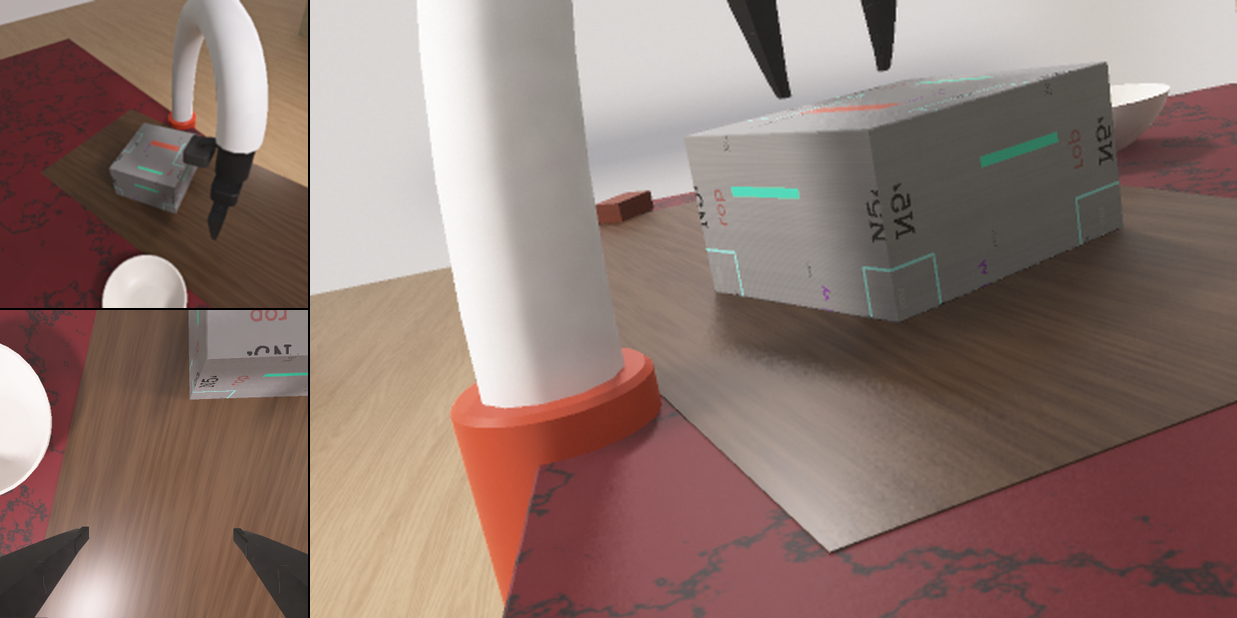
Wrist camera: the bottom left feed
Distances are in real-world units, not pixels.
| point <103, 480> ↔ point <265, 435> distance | 18 centimeters |
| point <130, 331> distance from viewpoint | 22 centimeters |
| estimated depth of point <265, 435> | 22 centimeters |
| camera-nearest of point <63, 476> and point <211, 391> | point <211, 391> |
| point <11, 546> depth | 24 centimeters |
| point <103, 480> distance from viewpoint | 23 centimeters |
